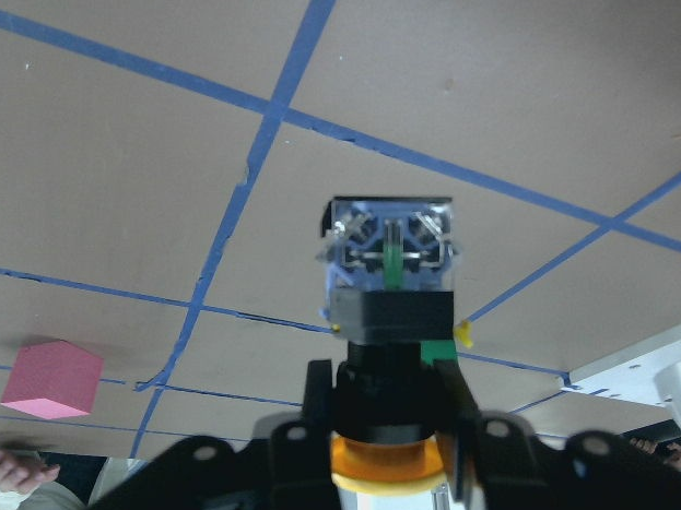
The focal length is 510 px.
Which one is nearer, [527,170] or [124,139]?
[124,139]

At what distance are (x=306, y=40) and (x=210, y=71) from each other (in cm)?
4.9

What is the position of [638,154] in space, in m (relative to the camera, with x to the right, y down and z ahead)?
(0.170, -0.057, 0.288)

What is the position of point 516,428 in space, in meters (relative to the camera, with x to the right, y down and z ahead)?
(0.037, 0.036, 0.106)

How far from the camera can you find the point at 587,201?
32.3 cm

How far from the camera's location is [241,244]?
0.364 meters

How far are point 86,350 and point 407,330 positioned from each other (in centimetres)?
48.9

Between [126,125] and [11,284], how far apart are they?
0.227 m

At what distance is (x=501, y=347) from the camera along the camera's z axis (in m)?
0.522

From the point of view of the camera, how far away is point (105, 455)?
3.075 feet

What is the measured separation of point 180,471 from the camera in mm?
95

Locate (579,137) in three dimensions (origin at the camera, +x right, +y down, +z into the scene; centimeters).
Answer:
(13.1, -6.4, 27.6)

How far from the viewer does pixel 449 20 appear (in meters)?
0.219

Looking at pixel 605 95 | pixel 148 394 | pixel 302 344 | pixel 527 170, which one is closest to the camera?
pixel 605 95

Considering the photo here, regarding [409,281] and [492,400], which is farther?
[492,400]

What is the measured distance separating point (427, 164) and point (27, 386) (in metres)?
0.436

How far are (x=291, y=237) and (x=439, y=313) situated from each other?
23.3 cm

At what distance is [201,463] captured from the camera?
98 millimetres

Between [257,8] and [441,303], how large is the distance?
0.508 feet

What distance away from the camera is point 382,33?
0.736 feet

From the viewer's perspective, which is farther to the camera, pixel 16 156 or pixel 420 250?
pixel 16 156

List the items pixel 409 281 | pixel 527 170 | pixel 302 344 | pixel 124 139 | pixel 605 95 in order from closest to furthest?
pixel 409 281, pixel 605 95, pixel 124 139, pixel 527 170, pixel 302 344

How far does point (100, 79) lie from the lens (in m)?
0.245
